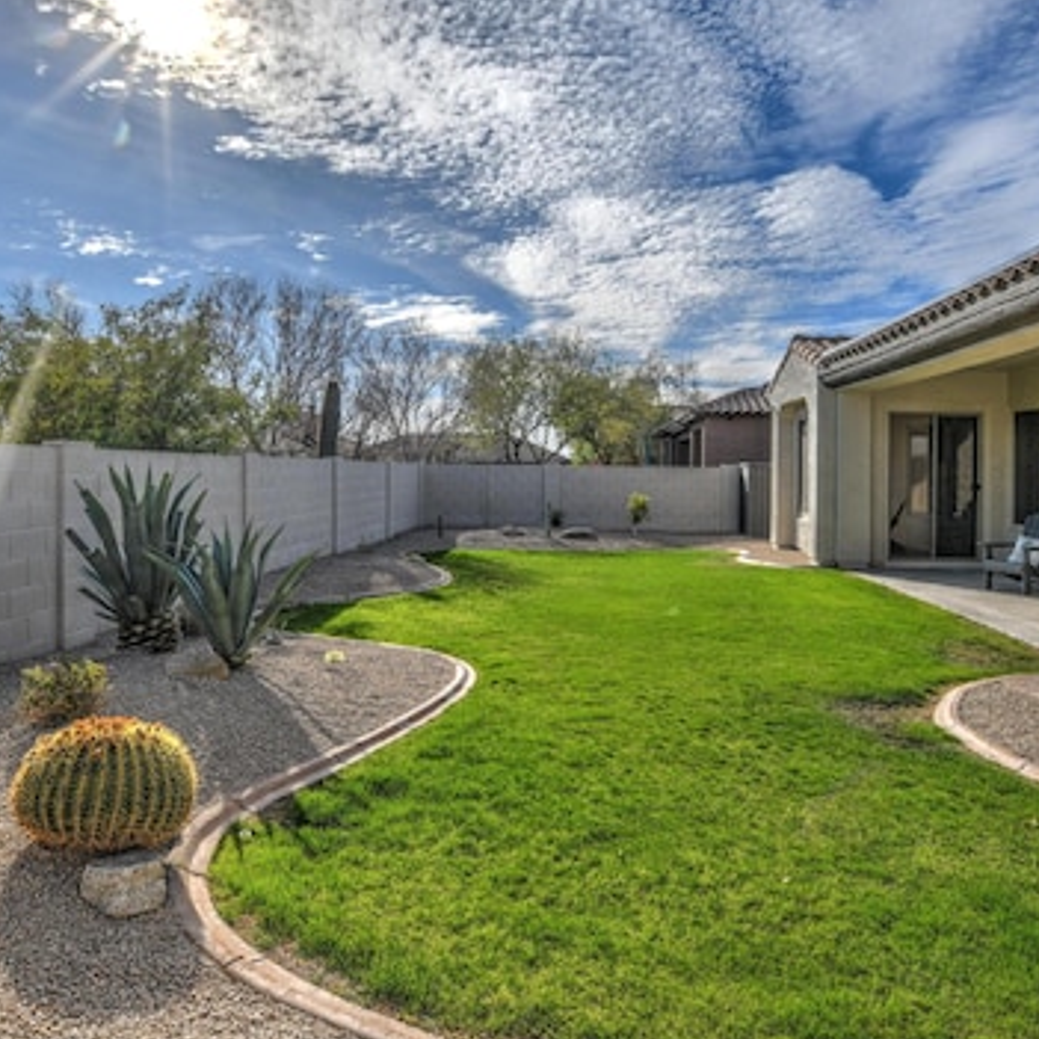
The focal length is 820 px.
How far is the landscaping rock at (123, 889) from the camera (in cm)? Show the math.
Edge pixels: (78, 886), (169, 886)
Real size ≈ 36.4 cm
Size in the image = 169 - 78 = 91 px
Depth = focal length * real size / size in the image = 820 * 36.4 / 91 = 328.0 cm
